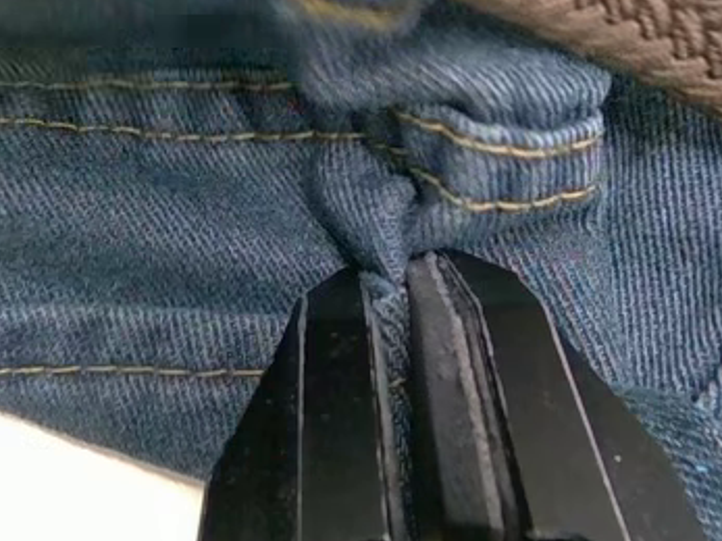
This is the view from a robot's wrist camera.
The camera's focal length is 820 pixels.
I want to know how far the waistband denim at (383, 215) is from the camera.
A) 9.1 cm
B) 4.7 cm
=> A)
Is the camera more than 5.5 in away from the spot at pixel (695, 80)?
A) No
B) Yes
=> A)
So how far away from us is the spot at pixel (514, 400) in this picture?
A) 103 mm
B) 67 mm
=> B)
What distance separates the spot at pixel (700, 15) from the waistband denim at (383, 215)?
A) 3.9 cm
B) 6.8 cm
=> A)
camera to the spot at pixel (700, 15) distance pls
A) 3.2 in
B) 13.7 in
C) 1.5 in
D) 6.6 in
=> A)
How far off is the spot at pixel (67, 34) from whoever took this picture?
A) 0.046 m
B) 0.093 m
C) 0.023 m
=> B)
